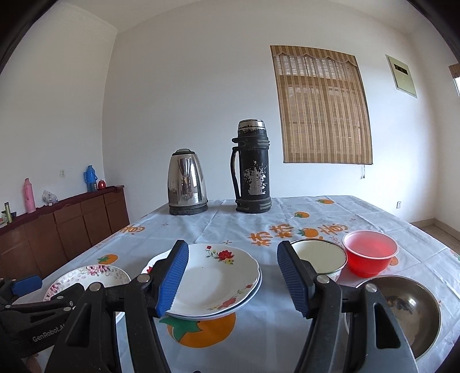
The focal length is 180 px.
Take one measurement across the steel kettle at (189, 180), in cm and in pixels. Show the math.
Real size ≈ 15.0 cm
Edges: (167, 182), (204, 180)
Size in the image = √((204 − 167)² + (182 − 180)²) = 37 px
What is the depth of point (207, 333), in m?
0.165
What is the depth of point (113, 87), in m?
1.932
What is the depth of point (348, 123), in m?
1.626
